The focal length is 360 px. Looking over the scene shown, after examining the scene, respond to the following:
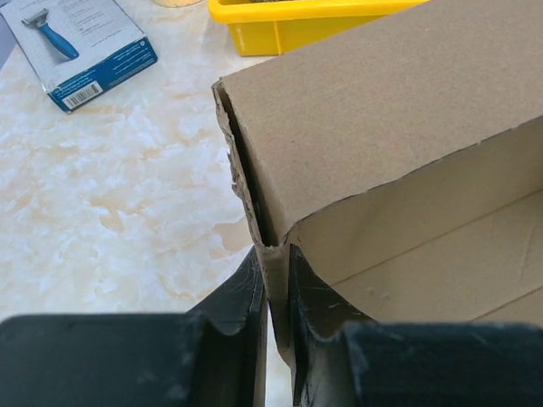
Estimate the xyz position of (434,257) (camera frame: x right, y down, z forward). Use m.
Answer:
(0.110, 0.037, 0.236)

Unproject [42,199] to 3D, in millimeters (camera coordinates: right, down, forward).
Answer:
(-213, -3, 328)

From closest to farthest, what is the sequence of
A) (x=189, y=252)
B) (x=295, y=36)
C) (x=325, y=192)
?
(x=325, y=192) → (x=189, y=252) → (x=295, y=36)

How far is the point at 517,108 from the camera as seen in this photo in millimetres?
97

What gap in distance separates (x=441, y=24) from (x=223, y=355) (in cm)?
13.4

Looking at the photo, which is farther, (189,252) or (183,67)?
(183,67)

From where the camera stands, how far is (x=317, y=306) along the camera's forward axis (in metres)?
0.082

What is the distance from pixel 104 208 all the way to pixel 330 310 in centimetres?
28.5

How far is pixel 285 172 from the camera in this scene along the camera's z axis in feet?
0.313

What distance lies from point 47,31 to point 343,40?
39.8cm

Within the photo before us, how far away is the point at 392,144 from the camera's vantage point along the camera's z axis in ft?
0.316

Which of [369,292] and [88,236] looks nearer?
[369,292]

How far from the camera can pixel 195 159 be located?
0.323 meters

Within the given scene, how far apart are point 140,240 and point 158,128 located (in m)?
0.118

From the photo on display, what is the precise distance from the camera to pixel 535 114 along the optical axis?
94 mm

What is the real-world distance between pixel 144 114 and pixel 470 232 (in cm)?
31.1

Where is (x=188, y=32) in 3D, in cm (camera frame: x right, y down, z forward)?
(-9.6, -19.7, 40.8)

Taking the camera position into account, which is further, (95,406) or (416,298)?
(416,298)

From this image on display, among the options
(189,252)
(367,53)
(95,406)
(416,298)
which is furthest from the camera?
(189,252)

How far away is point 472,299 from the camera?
225mm

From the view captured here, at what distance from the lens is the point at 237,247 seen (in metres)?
0.278

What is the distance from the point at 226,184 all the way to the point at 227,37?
0.622 ft

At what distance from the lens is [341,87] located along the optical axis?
0.367ft
